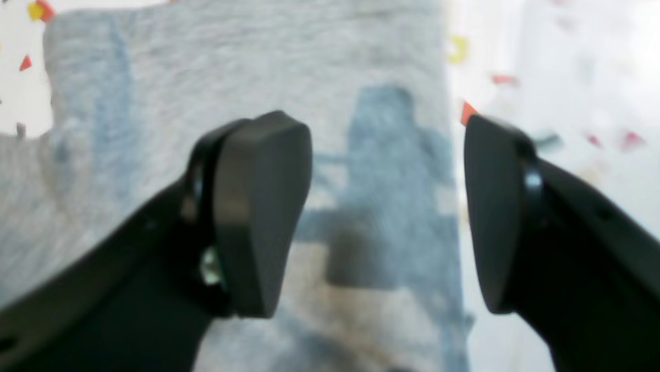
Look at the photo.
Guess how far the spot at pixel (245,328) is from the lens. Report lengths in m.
Roughly 0.187 m from the viewpoint.
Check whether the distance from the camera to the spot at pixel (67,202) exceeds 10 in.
No
